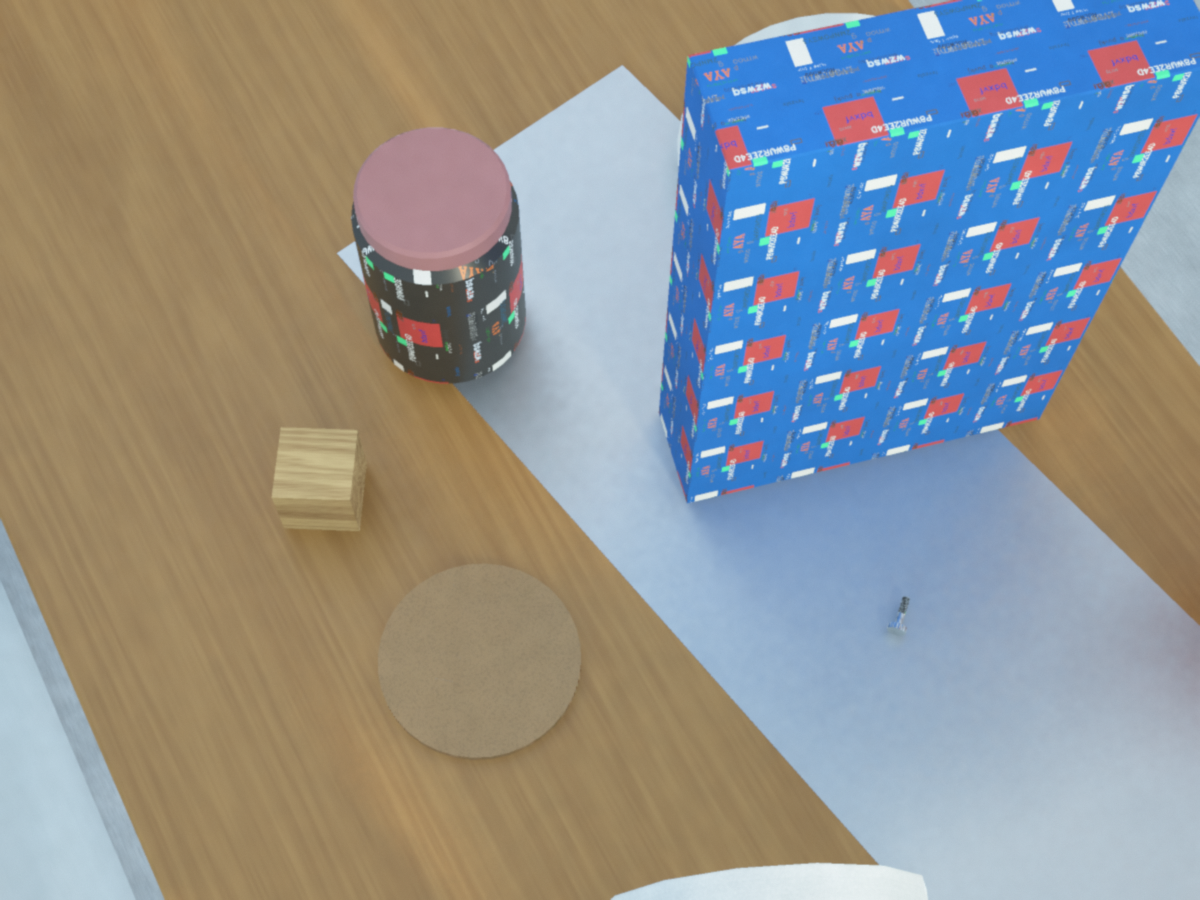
**Find the distance between the bolt at (899, 620) and the camera. Report lengths in cm.**
84.1

**Would you say the coaster at (479, 661) sits under 60 centimetres away from the camera?**
nope

**How far off is the coaster at (479, 661) from the bolt at (899, 620) (cm)?**
20.9

**Looking at this photo, is the jar at (440, 254) or the box at (907, 224) farther from where the picture was taken?**
jar

**Need depth of the surface at (874, 378) from the camera. Report lengths in cm.**
79.8

**Please give distance of the surface at (1162, 302) from the box at (907, 224). Report lengths in cm.**
143.4

**What distance separates the surface at (439, 263) from the camera (cm)?**
79.7

